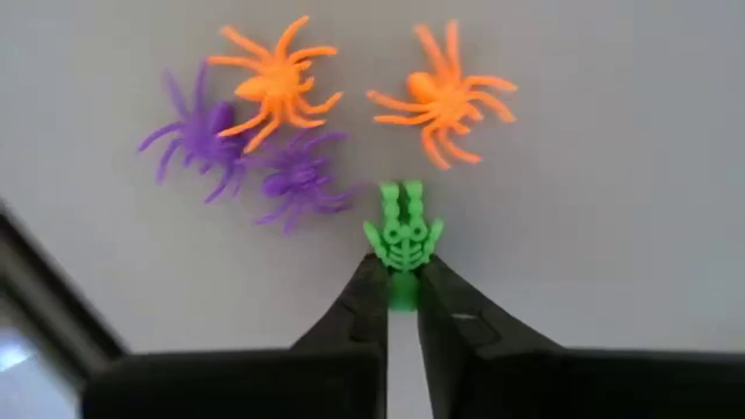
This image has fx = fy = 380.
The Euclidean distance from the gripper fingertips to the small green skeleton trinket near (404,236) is 15 mm.
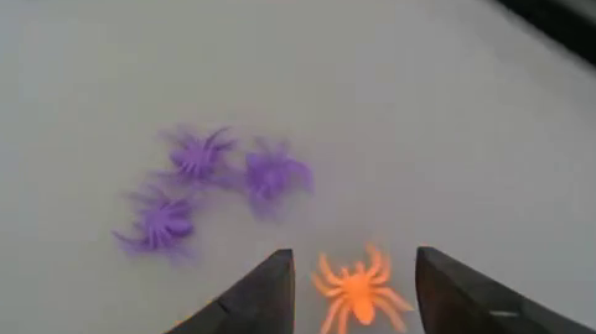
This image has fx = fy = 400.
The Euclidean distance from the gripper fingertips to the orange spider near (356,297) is 21 mm.
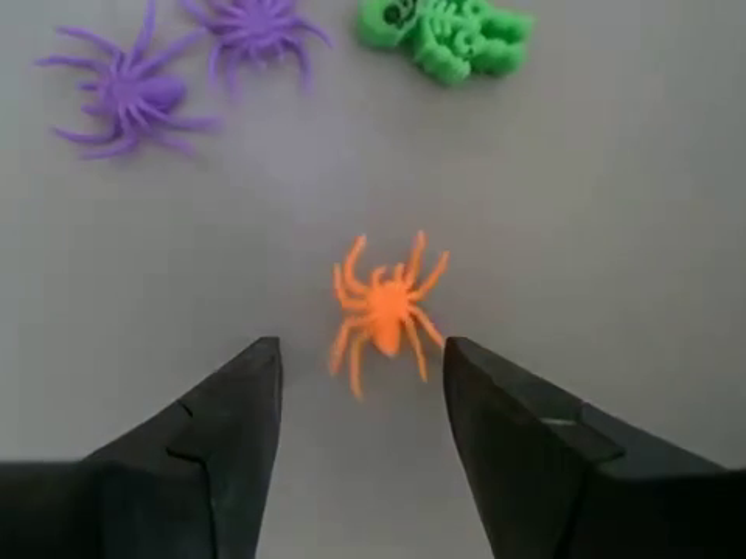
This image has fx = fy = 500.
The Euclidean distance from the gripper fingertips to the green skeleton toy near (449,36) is 74 mm.
